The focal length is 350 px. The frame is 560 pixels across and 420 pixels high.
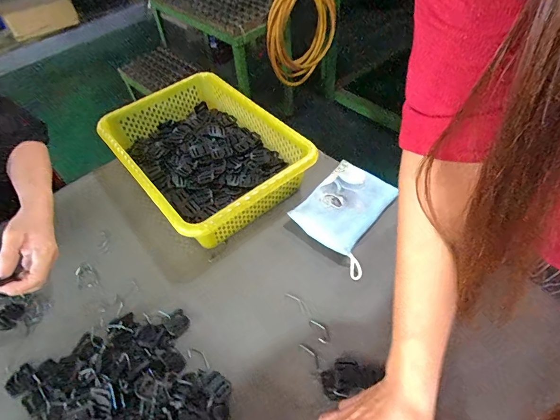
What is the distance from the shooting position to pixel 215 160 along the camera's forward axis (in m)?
0.643

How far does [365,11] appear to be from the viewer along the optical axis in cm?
164.8

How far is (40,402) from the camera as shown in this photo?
16.91 inches

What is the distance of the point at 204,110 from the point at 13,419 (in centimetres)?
59.4

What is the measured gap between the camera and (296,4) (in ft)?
4.615

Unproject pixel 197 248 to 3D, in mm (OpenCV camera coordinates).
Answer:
(-136, 63, 572)

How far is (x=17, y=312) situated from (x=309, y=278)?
431 millimetres

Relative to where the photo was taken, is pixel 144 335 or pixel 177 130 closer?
pixel 144 335

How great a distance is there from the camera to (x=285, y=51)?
4.881 feet

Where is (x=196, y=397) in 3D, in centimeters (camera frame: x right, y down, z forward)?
(-10.1, 22.6, 41.7)

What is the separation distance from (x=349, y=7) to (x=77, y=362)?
1.687 m

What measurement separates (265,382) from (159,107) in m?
0.558

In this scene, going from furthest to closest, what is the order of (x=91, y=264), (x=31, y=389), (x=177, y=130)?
(x=177, y=130)
(x=91, y=264)
(x=31, y=389)

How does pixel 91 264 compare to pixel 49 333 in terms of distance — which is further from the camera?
pixel 91 264

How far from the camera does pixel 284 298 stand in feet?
1.662

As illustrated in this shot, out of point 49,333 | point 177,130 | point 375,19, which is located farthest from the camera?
point 375,19

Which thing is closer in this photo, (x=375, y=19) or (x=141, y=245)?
(x=141, y=245)

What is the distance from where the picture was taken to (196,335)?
1.560ft

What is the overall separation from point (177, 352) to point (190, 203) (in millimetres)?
238

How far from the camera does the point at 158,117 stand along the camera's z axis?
72.0cm

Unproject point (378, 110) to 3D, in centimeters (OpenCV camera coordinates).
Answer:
(48.8, -49.1, 171.6)

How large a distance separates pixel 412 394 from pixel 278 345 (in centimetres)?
20.7

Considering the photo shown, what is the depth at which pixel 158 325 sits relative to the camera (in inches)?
19.04
